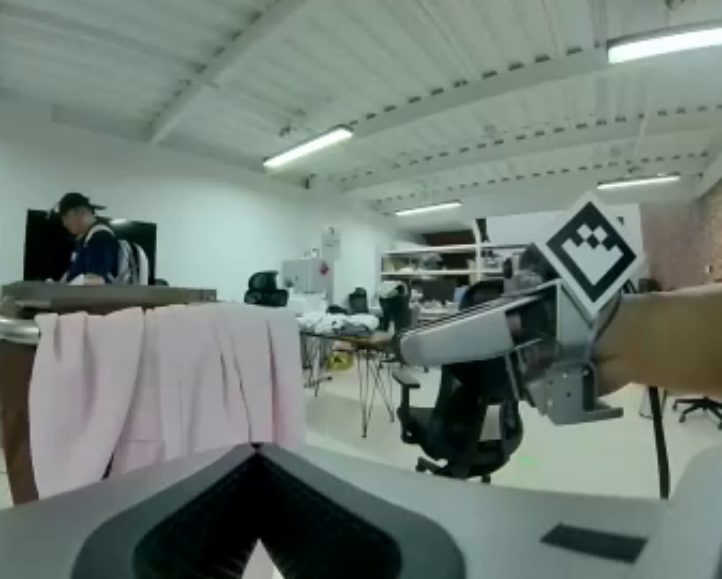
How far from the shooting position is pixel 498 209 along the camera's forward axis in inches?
243.21

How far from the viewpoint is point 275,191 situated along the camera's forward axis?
178.50 inches

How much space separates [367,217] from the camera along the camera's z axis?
628.4 cm

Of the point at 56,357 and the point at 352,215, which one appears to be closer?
the point at 56,357

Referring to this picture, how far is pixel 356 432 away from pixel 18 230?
3648 millimetres

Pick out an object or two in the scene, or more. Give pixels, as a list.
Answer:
- cloth (155, 389)

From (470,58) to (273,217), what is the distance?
317.8 centimetres

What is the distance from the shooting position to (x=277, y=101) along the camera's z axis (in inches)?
113.88

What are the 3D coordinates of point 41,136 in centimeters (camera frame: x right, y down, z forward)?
(-296.2, -154.0, 193.0)

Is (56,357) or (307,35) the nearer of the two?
(56,357)

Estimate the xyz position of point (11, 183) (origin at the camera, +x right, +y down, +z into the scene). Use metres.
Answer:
(-3.099, -1.007, 1.747)

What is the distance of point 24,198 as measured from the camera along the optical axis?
6.147 feet

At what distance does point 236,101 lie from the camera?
2.671 meters

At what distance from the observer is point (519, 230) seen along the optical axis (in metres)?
6.532

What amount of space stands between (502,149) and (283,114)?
2.933 meters

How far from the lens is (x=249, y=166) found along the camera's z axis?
411.9 cm

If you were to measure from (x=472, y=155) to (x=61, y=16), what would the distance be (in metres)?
4.751

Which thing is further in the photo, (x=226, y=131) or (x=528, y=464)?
(x=226, y=131)
